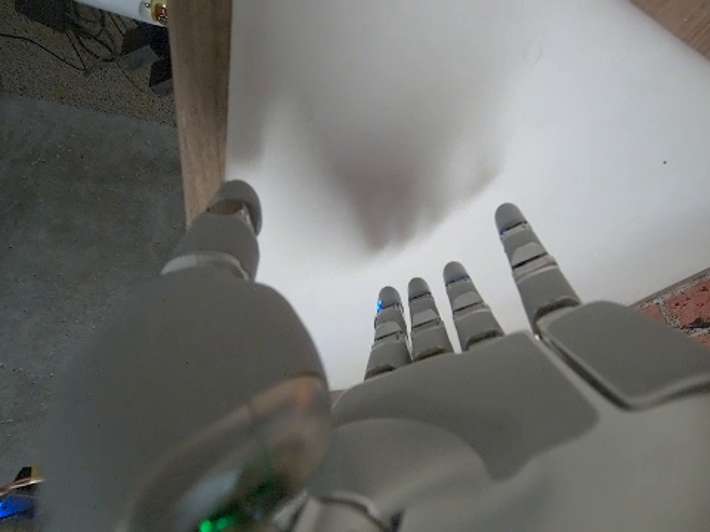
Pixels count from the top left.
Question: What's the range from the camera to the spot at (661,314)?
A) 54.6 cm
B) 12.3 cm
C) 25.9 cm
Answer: A

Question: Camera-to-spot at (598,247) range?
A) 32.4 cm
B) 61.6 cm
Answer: A

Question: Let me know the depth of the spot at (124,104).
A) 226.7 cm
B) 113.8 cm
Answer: B

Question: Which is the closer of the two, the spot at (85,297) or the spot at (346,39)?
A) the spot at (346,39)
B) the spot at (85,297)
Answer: A

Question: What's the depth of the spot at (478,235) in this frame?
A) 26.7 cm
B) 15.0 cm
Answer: A

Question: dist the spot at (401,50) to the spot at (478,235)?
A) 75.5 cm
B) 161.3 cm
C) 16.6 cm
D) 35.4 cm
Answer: C

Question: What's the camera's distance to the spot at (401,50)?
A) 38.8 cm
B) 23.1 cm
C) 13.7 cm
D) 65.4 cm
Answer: C

